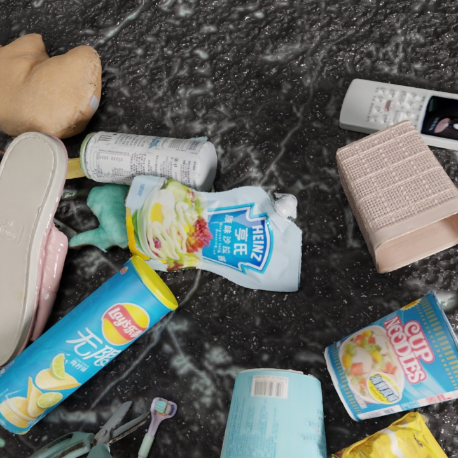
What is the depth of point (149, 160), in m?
0.620
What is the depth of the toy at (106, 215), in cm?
67.5
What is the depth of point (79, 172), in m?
0.698
